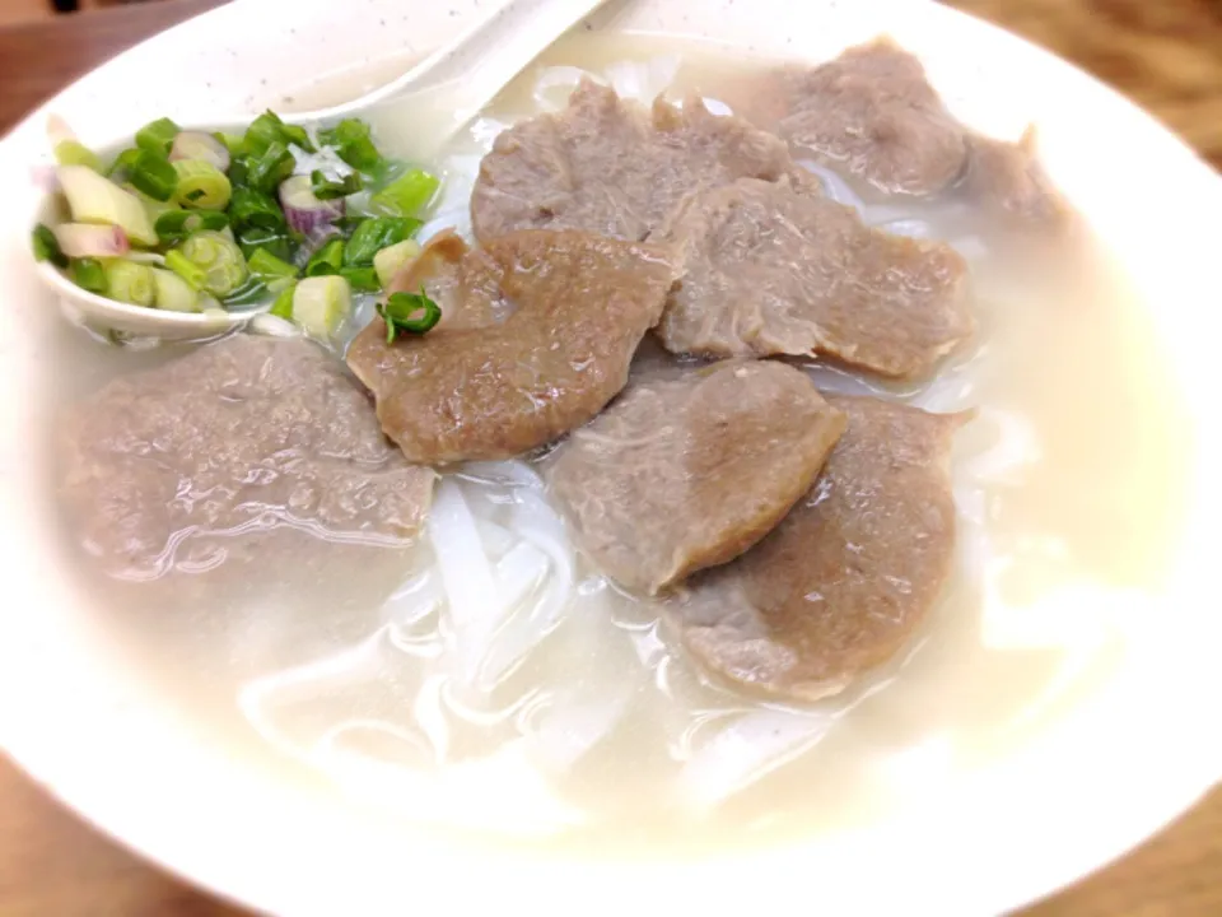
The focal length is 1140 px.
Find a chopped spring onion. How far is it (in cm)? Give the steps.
Pixel: (105, 203)
Endpoints: (56, 171), (155, 237)
Span in pixels = √((155 − 56)² + (237 − 171)²) = 119 px
Physical span ≈ 2.0 cm
Depth = focal length × physical span ÷ span in pixels = 1140 × 2.0 ÷ 119 = 19.2 cm
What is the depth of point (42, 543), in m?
0.170
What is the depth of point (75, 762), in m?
0.146
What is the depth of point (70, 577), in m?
0.169
